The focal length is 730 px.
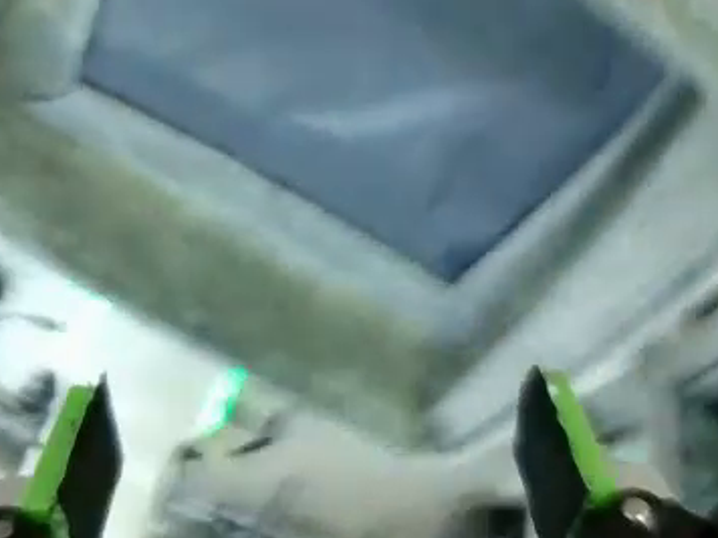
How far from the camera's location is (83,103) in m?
0.324

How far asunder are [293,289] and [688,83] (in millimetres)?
210

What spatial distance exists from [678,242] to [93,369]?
0.484m

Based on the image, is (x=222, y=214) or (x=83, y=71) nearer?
(x=83, y=71)

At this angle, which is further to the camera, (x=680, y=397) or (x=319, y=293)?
(x=680, y=397)

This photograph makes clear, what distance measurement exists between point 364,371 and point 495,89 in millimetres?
156

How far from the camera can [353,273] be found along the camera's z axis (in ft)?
1.230

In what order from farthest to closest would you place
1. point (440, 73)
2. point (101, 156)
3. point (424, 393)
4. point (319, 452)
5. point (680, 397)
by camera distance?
point (319, 452) → point (680, 397) → point (424, 393) → point (101, 156) → point (440, 73)

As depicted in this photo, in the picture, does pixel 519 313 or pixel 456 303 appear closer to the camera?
pixel 519 313

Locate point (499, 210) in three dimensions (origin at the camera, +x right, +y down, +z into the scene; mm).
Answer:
(64, -26, 335)

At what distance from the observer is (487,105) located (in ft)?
0.978

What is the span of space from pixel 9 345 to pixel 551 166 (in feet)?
2.115

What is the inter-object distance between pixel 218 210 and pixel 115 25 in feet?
0.344

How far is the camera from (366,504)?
238.8cm

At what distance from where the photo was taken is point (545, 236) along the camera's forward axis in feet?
1.087

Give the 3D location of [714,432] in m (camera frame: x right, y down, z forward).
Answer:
(0.762, 0.353, 1.432)

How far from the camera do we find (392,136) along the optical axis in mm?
316

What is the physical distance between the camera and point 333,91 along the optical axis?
305 millimetres

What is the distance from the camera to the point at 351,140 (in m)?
0.321

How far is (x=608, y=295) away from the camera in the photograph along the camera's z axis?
28.5cm

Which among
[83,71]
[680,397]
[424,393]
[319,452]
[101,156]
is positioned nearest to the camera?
[83,71]

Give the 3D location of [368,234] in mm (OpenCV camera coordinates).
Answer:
(5, -17, 361)

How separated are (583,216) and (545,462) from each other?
0.203 m
